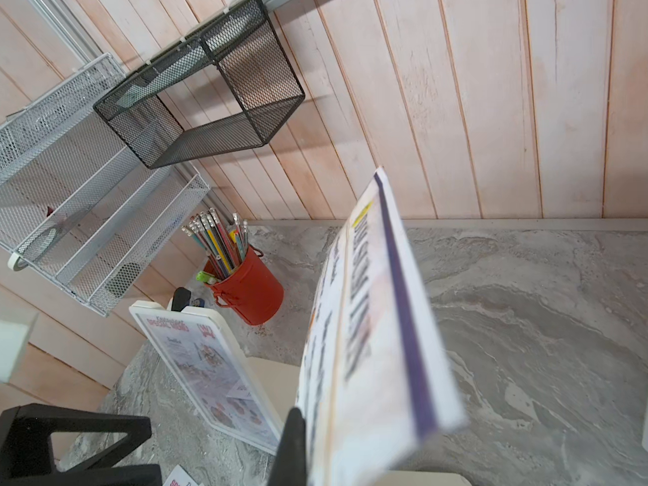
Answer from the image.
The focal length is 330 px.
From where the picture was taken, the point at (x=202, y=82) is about 61.2 centimeters away.
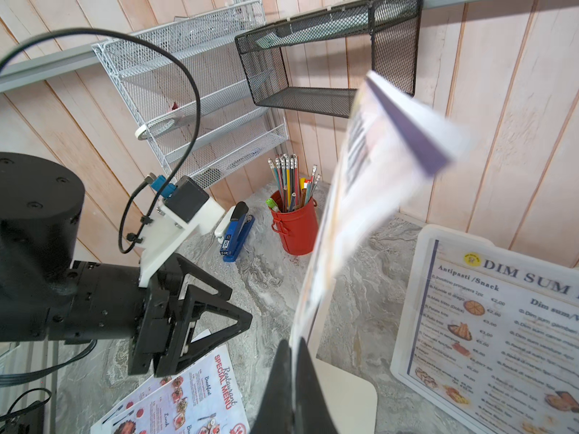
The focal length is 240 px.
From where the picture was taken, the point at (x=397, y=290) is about 42.9 centimeters away.
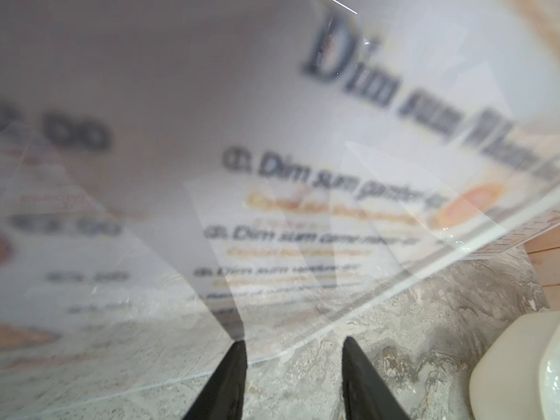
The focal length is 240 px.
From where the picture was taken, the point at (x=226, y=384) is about 7.0 centimeters away.
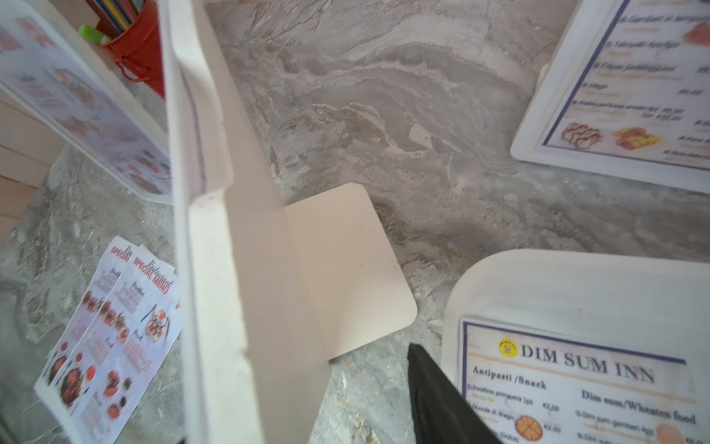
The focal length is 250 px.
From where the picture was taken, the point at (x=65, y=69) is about 19.0 centimeters away.
